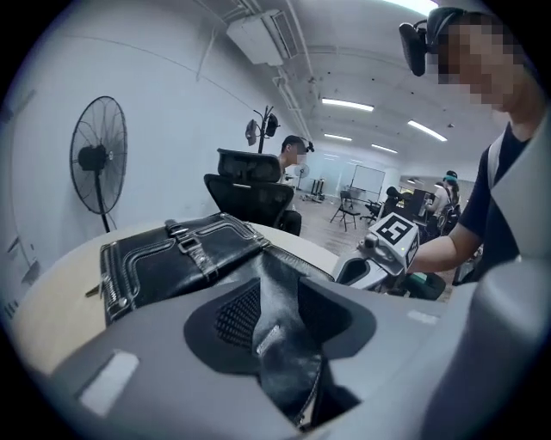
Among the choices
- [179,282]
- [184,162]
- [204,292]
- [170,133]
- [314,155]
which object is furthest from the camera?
[314,155]

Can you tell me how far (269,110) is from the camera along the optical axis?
4.388ft

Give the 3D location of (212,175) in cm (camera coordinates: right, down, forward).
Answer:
(-35.3, -23.1, 65.5)

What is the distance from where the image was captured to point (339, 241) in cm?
196.4

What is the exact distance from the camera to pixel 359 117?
2951 millimetres

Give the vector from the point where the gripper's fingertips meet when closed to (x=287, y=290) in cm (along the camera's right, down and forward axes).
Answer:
(0.8, 5.6, 6.9)

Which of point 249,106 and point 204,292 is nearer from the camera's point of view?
point 204,292

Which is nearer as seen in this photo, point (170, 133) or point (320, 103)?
point (170, 133)

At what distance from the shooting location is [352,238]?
2107mm

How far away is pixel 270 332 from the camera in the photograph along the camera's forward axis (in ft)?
0.418

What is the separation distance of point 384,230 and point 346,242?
204.2 cm

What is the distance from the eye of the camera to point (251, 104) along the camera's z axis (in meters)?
2.042

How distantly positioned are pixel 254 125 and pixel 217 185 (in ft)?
3.307

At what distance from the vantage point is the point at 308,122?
3841mm

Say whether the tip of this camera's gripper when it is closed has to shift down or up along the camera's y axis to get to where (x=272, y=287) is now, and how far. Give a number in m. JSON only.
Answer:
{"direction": "down", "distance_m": 0.052}

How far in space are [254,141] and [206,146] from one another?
73.3 centimetres

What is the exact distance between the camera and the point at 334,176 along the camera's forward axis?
13.206 feet

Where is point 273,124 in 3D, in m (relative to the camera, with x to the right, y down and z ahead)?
(-0.037, -1.196, 1.448)

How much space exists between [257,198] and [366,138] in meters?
4.918

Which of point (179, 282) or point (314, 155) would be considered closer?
point (179, 282)

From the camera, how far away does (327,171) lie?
4144 mm

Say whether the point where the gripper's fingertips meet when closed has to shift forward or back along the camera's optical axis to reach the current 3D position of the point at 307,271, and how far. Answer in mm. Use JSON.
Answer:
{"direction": "forward", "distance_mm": 94}

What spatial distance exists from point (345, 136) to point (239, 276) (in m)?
5.178

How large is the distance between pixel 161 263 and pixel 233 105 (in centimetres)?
250.3

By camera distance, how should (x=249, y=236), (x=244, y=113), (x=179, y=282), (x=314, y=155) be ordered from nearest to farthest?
(x=179, y=282) < (x=249, y=236) < (x=244, y=113) < (x=314, y=155)

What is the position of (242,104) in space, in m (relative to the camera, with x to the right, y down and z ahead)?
(-0.599, -2.009, 1.826)

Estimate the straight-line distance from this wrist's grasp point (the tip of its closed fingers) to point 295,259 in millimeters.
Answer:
123
